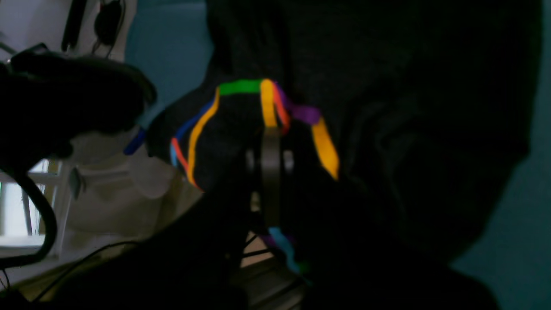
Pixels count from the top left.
Taking the spot at pixel (266, 176) as the closer one, how much farther is the spot at pixel (159, 64)? Tell me briefly.
Approximately 0.269 m.
I'd like the distance from the camera to the spot at pixel (181, 76). Tell me briefly.
The camera is 0.303 m from the spot at pixel (181, 76).
Please tell me the depth of the spot at pixel (122, 50) as seen from the camera. Tell me briefly.
0.525 m from the camera.
Is it the spot at pixel (155, 51) or the spot at pixel (107, 44) that's closer to the camera? Tell me briefly.
I'd say the spot at pixel (155, 51).
How far is the spot at pixel (128, 23) from where the picture was taken? Tell me briefly.
It's roughly 0.527 m from the lens.
From the spot at pixel (128, 23), how far is the spot at pixel (181, 76)? Tell me briefly.
It comes to 0.365 m.
Say how far the spot at pixel (155, 51) is from the spot at pixel (159, 64). Tell me briefly.
Somewhere around 0.034 m.
